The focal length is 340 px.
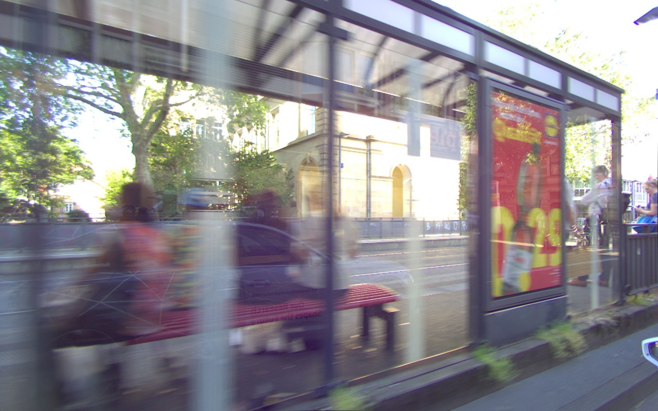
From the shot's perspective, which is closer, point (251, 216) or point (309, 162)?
point (251, 216)

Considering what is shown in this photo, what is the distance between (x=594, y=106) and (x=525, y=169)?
1.73m

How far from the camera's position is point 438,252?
1200cm

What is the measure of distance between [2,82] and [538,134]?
3.78m

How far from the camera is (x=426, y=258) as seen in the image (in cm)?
1016

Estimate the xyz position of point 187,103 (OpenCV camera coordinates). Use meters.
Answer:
(-0.67, -0.47, 1.58)

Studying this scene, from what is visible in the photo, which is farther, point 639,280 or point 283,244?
point 639,280

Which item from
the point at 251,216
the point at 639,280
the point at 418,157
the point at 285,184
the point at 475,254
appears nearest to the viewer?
the point at 251,216

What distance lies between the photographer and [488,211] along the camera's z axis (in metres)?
2.75

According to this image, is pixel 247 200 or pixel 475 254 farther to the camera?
pixel 475 254

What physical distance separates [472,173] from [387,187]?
68.6ft

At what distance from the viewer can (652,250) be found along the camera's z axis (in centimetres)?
484

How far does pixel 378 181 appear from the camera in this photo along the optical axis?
909 inches

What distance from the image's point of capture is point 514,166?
118 inches

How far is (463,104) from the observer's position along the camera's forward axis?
2.79 m

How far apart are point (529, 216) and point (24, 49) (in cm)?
360

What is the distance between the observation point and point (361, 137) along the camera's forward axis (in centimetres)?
2265

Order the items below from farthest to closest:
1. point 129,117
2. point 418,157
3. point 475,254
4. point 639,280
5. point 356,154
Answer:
point 356,154, point 129,117, point 639,280, point 475,254, point 418,157

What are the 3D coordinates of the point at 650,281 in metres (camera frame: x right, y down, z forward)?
(4.48, 1.00, 4.74)

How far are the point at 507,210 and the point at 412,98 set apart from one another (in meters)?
1.35

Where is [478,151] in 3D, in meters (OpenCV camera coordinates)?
(1.20, -0.44, 2.75)

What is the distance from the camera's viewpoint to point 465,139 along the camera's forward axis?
2.79m

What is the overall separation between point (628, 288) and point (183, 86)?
540 cm
